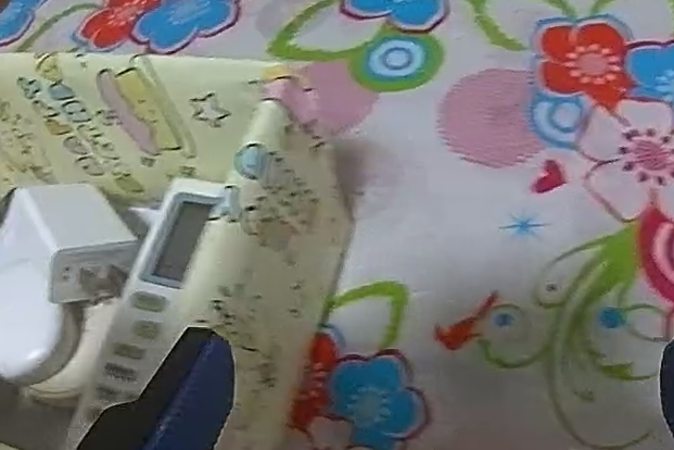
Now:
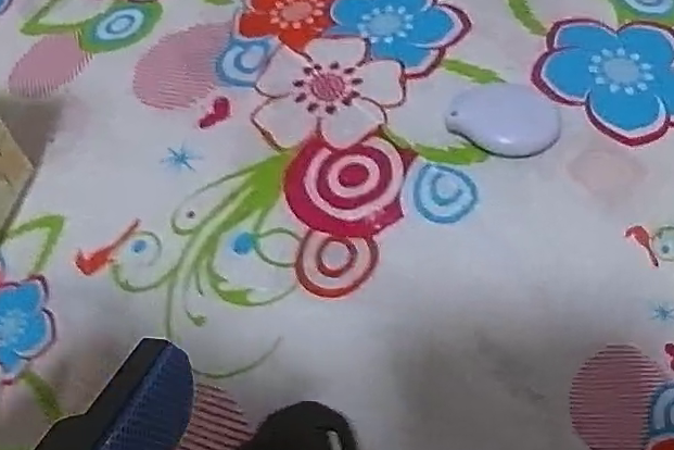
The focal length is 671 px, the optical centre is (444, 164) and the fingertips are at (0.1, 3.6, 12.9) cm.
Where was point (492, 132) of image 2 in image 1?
out of view
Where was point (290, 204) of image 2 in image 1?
[648, 279]
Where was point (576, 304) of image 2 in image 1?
out of view
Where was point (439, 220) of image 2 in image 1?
out of view
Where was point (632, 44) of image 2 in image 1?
out of view
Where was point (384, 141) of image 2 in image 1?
out of view
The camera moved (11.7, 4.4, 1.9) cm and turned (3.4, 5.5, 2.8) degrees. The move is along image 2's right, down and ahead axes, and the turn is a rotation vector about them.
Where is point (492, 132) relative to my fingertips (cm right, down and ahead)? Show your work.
Match in image 1: out of view, so can't triangulate
Estimated depth ≈ 25.7 cm
Right of the camera = (x − centre x) × depth / focal length = (492 − 444) × 25.7 / 671 = 1.8 cm
Down from the camera = (y − centre y) × depth / focal length = (132 − 164) × 25.7 / 671 = -1.2 cm
Offset = (right, down, depth) − fingertips = (1.8, -1.2, 25.7) − (0.1, 3.6, 12.9) = (1.7, -4.8, 12.8) cm
Between the fingers? no
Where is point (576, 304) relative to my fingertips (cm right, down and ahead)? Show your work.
Match in image 1: out of view, so can't triangulate
Estimated depth ≈ 21.4 cm
Right of the camera ≈ 4.3 cm
Down from the camera ≈ 4.6 cm
Offset = (right, down, depth) − fingertips = (4.3, 4.6, 21.4) − (0.1, 3.6, 12.9) = (4.2, 1.0, 8.5) cm
Between the fingers? no
